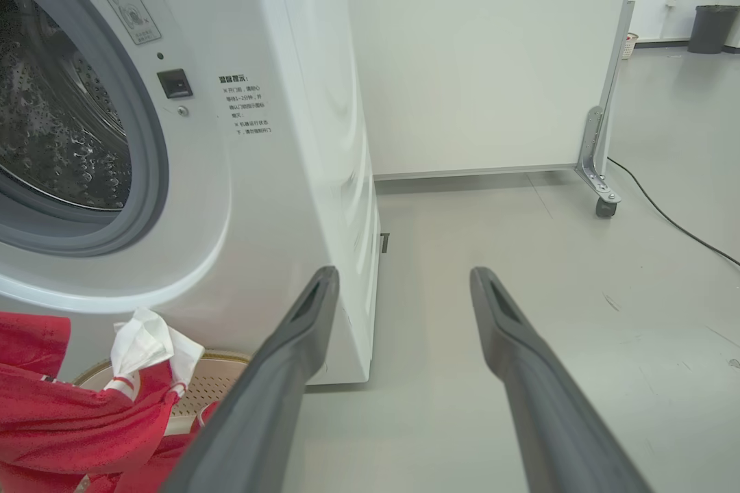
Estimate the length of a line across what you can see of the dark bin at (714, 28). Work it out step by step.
Real size ≈ 22.6 cm
Edges: (693, 24), (729, 32)
Apparent size = √((729 − 693)² + (32 − 24)²) = 37 px
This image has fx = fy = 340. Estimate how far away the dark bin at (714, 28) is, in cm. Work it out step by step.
Distance from the camera = focal length × real size / apparent size = 340 × 22.6 / 37 = 207.7 cm
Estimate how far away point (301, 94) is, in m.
0.27
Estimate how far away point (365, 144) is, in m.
0.65
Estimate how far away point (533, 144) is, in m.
0.87
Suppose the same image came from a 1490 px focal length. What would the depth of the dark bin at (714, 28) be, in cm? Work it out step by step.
Distance from the camera = focal length × real size / apparent size = 1490 × 22.6 / 37 = 910.1 cm
